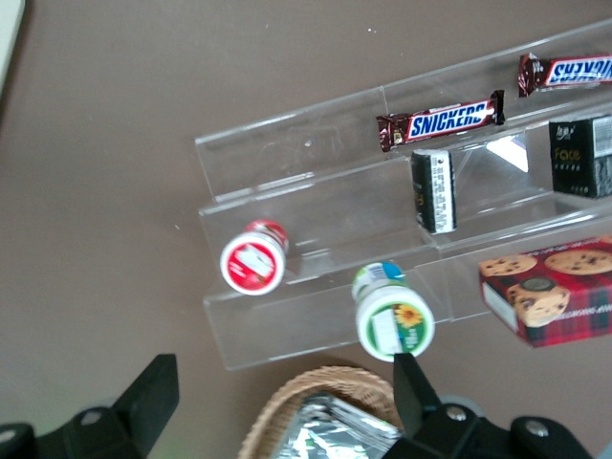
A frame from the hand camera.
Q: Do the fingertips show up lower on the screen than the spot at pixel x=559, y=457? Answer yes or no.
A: no
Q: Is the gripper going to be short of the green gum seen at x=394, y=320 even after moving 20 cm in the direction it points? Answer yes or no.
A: no
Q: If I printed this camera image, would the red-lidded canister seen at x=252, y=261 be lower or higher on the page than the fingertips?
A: higher
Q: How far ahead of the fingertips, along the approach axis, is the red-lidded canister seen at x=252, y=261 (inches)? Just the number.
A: 6.7
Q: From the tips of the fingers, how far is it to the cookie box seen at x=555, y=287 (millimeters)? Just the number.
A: 221
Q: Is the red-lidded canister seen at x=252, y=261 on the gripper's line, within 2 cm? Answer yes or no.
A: no
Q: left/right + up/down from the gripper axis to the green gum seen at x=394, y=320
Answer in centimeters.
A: 7.0 to the right and 2.6 down
